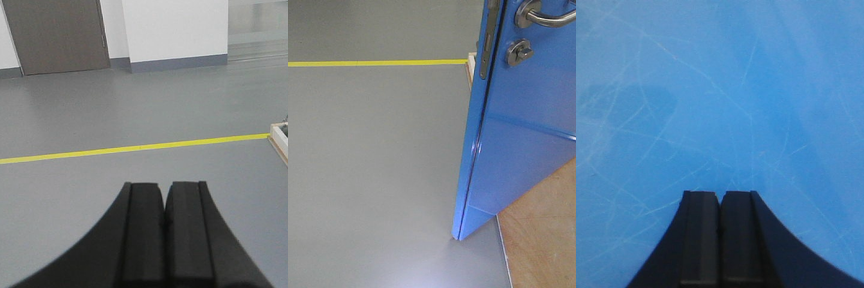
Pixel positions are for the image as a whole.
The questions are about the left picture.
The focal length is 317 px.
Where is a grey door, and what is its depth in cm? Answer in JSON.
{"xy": [54, 24], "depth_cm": 311.4}
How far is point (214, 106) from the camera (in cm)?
227.1
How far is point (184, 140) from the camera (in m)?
1.887
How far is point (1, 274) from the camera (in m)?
1.157
